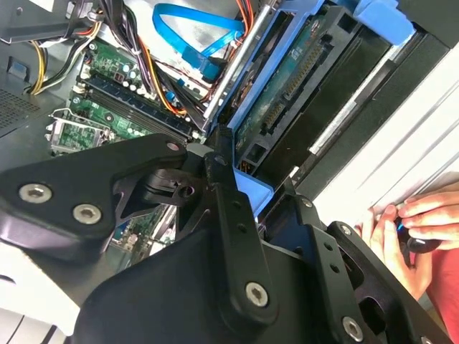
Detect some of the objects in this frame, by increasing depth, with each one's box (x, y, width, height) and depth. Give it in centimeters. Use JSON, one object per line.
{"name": "green motherboard", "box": [85, 42, 63, 55], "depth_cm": 32.7}
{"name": "green motherboard", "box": [70, 95, 82, 44], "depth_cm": 37.0}
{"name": "green motherboard", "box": [110, 205, 56, 60], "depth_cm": 43.4}

